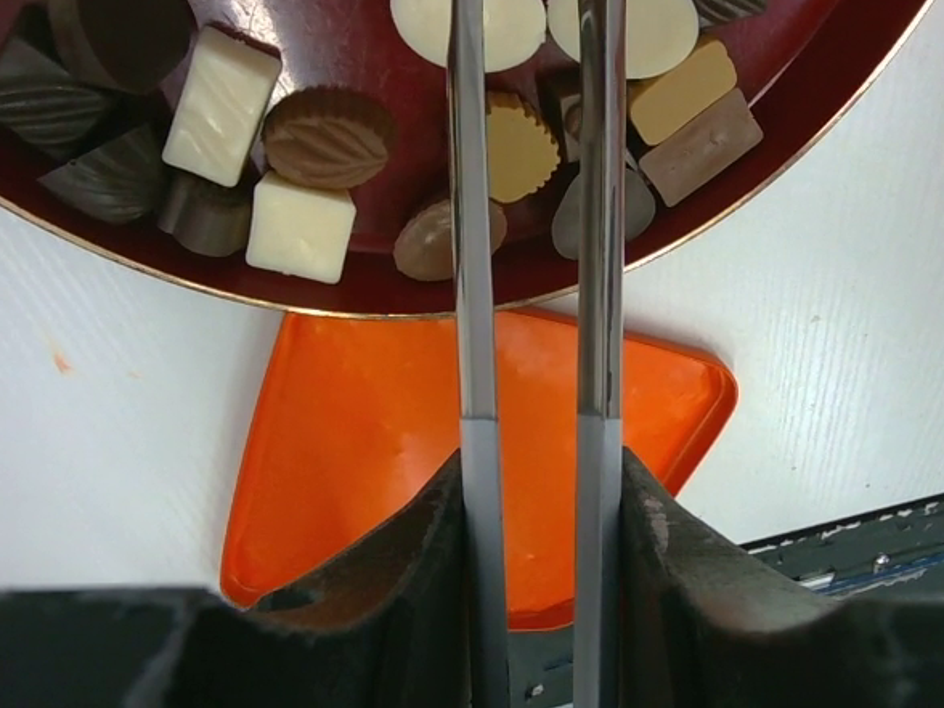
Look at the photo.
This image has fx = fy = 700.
If you index the photo as a matrix with rows counted from the top, does the orange lid near (355,411) sit in a later row than the chocolate near (328,132)?
yes

To hold on to the chocolate near (328,132) with a single half-width crop, which side should I cut away, left or right?
right

